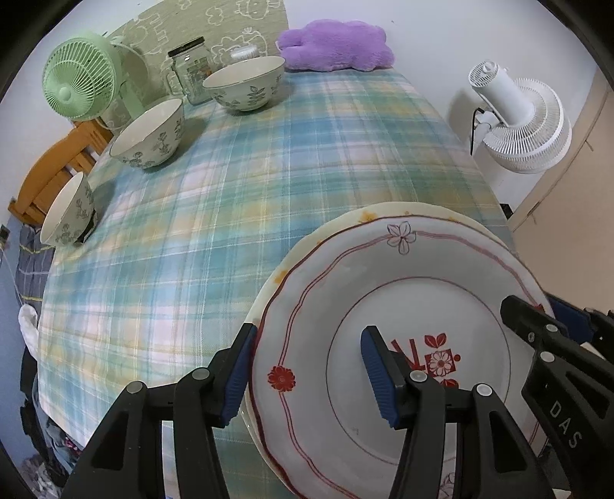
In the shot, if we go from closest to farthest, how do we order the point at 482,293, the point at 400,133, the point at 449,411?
the point at 449,411 → the point at 482,293 → the point at 400,133

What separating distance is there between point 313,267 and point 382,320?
0.052 metres

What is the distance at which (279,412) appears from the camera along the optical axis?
0.095 metres

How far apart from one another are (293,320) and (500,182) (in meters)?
1.159

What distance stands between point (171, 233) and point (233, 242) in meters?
0.079

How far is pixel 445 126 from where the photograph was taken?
248 mm

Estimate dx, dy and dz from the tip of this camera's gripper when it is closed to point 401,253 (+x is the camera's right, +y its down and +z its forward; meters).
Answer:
(0.057, -0.043, 0.007)

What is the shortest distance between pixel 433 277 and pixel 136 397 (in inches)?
6.65

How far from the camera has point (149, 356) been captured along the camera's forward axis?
0.544 feet

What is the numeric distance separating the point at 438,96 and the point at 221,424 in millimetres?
764

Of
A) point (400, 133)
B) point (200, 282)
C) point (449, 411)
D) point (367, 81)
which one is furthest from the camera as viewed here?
point (367, 81)

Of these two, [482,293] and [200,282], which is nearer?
[482,293]

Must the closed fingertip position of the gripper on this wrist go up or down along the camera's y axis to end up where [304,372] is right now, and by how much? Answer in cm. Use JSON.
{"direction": "down", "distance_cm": 1.8}

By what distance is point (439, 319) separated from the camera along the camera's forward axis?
0.131 metres

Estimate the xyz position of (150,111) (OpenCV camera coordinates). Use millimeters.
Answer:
(-248, -243, 245)

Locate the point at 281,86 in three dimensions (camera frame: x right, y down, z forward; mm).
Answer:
(-50, -322, 328)

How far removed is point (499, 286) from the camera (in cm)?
11.8

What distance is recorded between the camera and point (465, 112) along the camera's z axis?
0.478 meters

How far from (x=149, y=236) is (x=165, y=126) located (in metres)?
0.137

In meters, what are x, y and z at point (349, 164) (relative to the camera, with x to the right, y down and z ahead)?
(0.041, -0.106, 0.225)

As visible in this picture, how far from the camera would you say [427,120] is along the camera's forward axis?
9.97 inches

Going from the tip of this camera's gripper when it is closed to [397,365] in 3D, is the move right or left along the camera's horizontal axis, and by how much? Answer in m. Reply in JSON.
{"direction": "right", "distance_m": 0.035}

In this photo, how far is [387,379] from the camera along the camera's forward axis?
0.253 feet

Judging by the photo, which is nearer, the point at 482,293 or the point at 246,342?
the point at 246,342

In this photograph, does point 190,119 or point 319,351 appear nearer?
point 319,351

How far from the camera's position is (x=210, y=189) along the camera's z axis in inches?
9.20

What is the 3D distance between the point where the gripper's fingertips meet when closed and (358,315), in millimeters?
30
